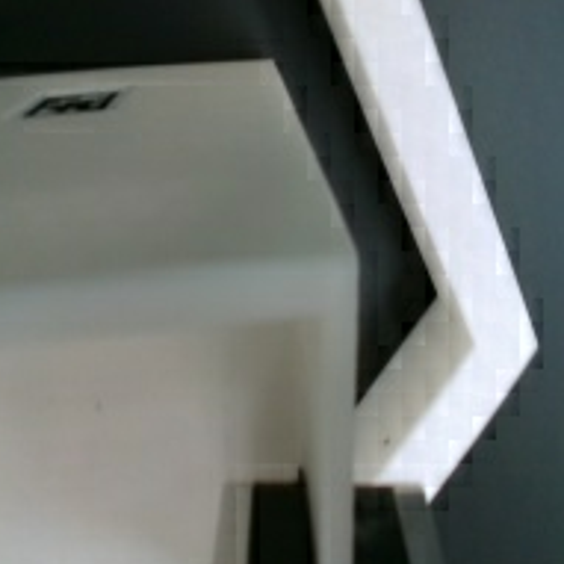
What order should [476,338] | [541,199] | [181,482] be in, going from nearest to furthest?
[181,482]
[476,338]
[541,199]

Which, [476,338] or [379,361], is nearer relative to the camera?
[476,338]

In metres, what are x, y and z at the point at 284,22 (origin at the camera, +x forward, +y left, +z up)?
(0.170, -0.001, 0.054)

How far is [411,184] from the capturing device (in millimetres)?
158

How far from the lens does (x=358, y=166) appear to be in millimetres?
184

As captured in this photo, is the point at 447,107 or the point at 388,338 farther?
the point at 388,338

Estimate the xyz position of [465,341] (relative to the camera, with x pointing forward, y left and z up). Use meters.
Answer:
(0.178, -0.070, -0.013)

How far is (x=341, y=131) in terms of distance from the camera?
18.1cm

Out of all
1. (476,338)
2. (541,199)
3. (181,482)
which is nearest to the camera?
(181,482)

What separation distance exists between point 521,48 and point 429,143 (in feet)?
0.196

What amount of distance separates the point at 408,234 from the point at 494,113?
0.043m

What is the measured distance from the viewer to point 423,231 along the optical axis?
0.579 ft

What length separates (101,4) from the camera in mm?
160

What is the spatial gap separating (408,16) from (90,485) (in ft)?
0.415

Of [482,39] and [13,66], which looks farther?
[482,39]

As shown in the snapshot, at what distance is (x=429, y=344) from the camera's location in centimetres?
19.0

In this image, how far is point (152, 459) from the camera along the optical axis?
0.141m

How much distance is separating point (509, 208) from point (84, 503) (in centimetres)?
17.4

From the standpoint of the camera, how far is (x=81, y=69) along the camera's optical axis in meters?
0.163

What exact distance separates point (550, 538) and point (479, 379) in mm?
99

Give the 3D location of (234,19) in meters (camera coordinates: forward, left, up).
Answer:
(0.167, 0.017, 0.053)

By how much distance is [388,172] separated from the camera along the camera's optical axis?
0.184 metres

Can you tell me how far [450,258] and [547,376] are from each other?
8.7cm
